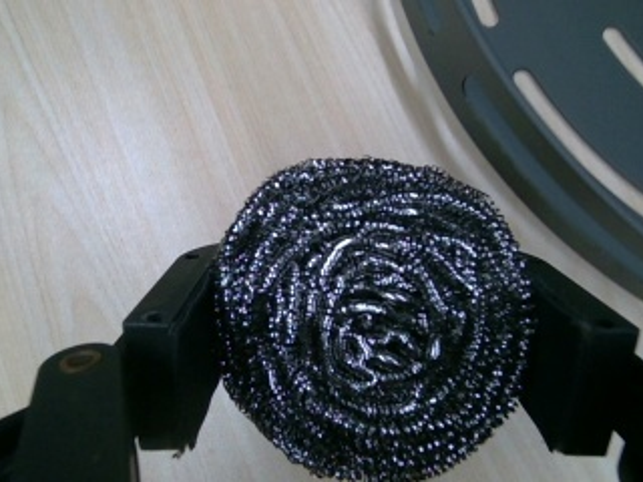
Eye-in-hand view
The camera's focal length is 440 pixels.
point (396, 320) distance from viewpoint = 3 in
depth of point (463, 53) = 6 in
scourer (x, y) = (374, 322)
